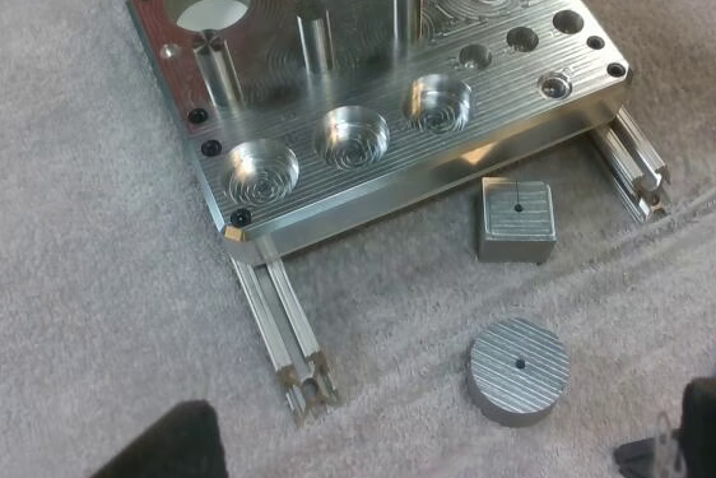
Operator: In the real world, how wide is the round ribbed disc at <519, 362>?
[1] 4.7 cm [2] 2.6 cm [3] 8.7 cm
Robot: 1
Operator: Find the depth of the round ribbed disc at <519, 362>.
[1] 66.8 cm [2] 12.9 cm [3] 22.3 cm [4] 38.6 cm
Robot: 4
